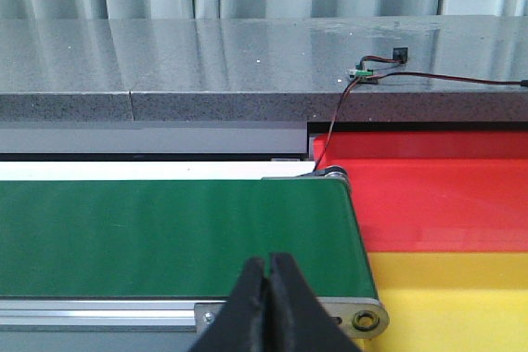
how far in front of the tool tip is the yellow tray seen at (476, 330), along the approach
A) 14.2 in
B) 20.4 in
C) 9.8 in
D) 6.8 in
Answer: D
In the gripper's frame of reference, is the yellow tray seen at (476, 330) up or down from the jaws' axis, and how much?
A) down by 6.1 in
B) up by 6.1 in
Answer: A
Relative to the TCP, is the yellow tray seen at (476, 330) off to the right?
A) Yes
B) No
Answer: A
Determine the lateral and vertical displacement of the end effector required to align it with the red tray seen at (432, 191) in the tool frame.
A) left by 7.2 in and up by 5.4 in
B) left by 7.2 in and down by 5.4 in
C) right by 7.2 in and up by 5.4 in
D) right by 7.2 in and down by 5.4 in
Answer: D
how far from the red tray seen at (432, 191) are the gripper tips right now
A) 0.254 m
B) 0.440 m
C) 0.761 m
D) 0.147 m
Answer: B
